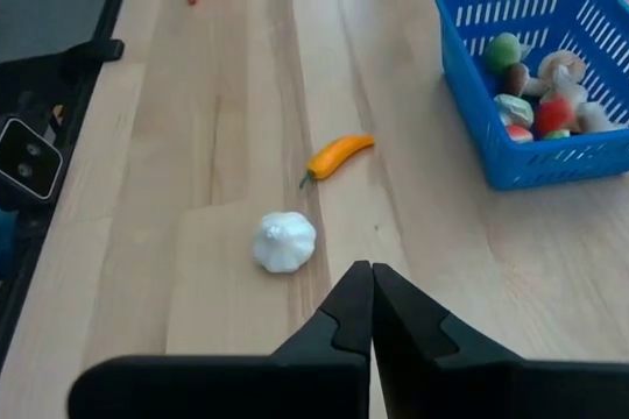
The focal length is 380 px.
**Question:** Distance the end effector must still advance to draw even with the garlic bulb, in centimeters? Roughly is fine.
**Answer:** That'd be 9 cm.

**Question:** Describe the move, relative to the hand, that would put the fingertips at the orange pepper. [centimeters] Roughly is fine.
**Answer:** 1 cm to the left, 0 cm up and 15 cm forward to reach the orange pepper.

